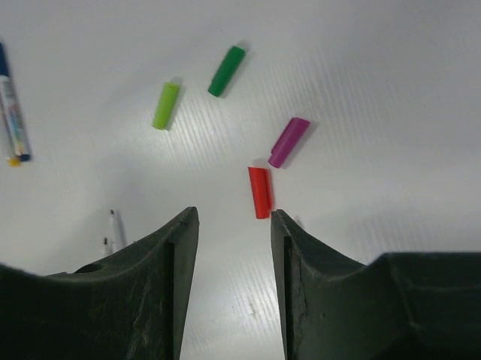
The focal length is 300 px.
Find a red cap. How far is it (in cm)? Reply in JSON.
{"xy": [260, 192], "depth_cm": 23.1}
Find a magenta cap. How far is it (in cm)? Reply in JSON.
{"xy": [288, 141], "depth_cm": 21.8}
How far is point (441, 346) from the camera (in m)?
0.033
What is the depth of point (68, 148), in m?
0.313
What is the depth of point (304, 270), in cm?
7.9
